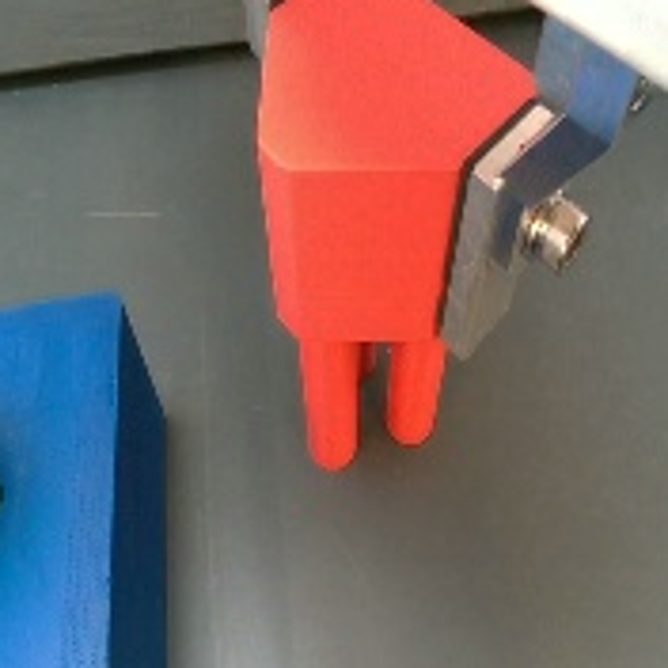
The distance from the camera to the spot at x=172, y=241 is 23 cm.
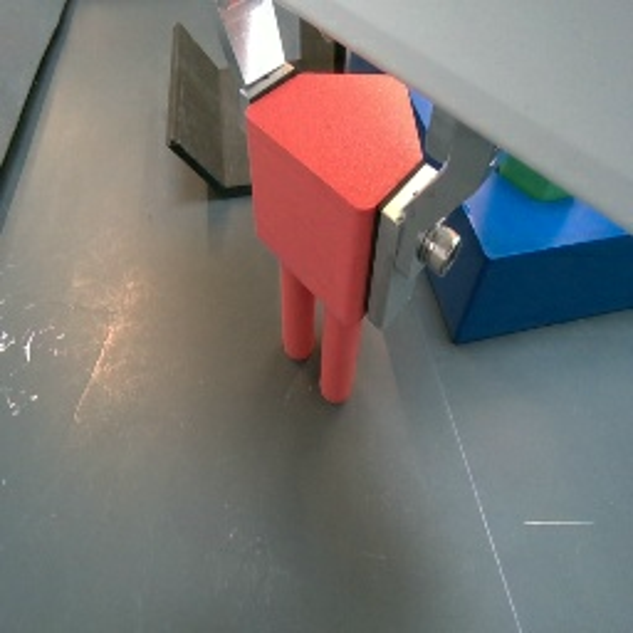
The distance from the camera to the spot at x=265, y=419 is 18 cm.
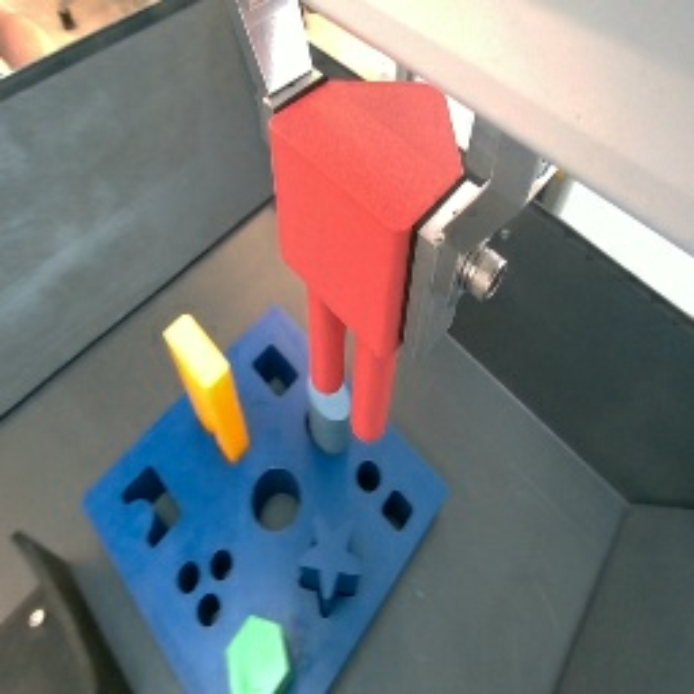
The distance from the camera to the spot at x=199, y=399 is 34 cm.
